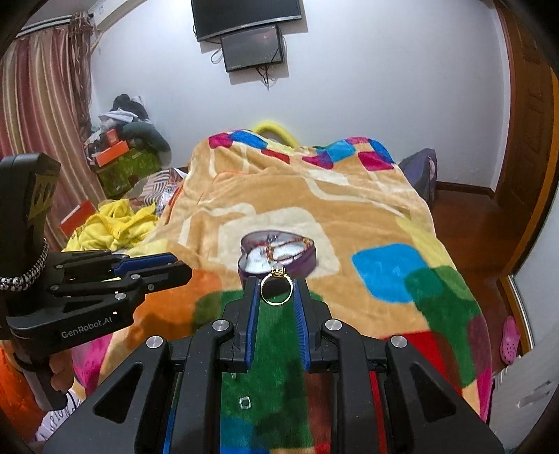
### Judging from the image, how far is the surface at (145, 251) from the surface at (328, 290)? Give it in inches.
roughly 11.8 inches

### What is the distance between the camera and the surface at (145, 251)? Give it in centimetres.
Approximately 32.6 centimetres.

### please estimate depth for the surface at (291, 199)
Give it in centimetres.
Around 39.2 centimetres.

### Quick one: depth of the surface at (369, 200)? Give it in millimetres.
Roughly 389 millimetres.

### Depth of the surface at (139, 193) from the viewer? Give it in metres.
Close to 1.083 metres.

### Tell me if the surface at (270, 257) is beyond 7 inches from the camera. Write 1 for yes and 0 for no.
1

